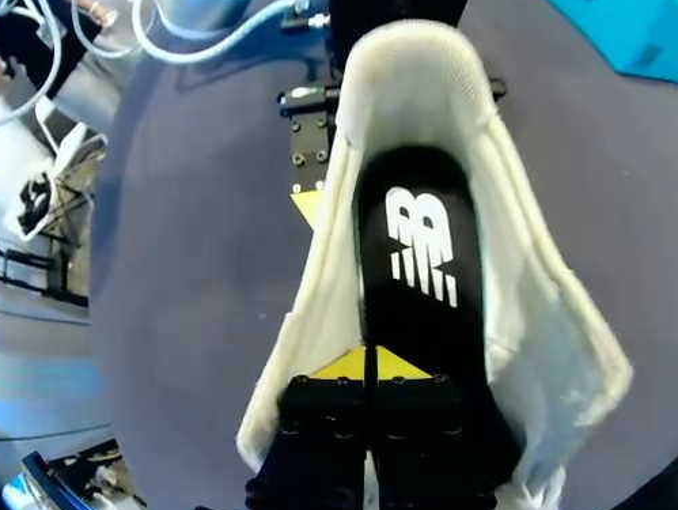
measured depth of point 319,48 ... 22.4 cm.
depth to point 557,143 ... 15.8 cm.
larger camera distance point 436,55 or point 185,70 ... Point 185,70.
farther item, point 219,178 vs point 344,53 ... Point 219,178.
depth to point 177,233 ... 21.3 cm.
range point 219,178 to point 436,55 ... 19.5 cm.
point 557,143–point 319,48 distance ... 23.0 cm.
